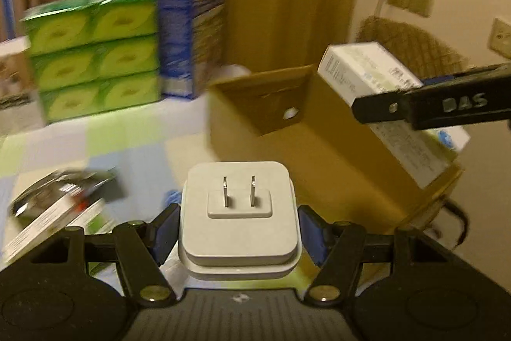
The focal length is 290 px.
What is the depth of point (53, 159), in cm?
45.5
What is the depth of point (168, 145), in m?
0.515
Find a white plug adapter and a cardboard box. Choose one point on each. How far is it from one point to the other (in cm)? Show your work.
White plug adapter: pixel (240, 228), depth ~ 12.7 cm
Cardboard box: pixel (288, 118), depth ~ 57.1 cm
Gap in the image plane ~ 12.5 cm
Depth gap = 57.1 - 12.7 = 44.4 cm
Straight-line distance = sqrt(gap in the image plane**2 + depth gap**2) = sqrt(12.5**2 + 44.4**2) = 46.1 cm
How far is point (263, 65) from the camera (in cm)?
89.3
